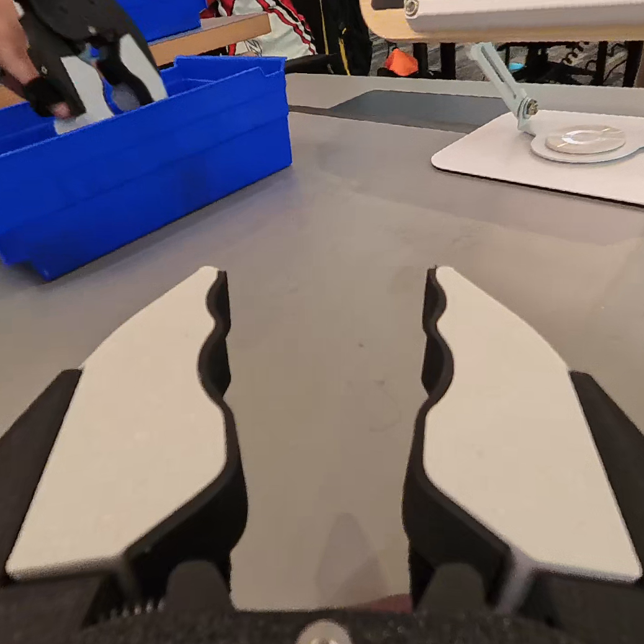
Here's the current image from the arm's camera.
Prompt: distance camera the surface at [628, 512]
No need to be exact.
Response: 7 cm

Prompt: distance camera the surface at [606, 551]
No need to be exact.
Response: 6 cm

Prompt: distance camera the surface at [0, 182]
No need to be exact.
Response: 35 cm

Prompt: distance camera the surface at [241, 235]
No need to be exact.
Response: 41 cm

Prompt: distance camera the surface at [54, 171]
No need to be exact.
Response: 37 cm

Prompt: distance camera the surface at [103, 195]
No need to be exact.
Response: 40 cm

